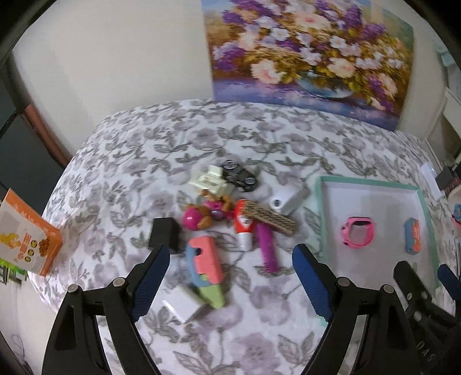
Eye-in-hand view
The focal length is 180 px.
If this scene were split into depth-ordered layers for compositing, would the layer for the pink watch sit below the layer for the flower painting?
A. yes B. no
B. no
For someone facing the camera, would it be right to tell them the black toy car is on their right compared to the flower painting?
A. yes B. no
A. yes
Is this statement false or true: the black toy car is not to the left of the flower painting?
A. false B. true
A. false
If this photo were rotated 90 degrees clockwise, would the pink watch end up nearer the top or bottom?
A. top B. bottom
B. bottom
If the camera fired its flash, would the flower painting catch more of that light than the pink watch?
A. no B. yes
A. no
